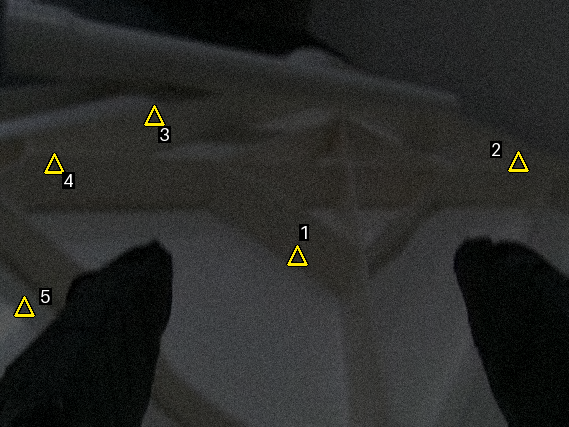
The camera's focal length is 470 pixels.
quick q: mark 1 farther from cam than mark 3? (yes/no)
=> no
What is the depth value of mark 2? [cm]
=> 45.1 centimeters.
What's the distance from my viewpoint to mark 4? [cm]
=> Looks like 20.2 centimeters.
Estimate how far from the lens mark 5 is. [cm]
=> Roughly 15.3 centimeters.
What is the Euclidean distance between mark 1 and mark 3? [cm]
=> 13.1 centimeters or so.
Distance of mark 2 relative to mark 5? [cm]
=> Around 43.9 centimeters.
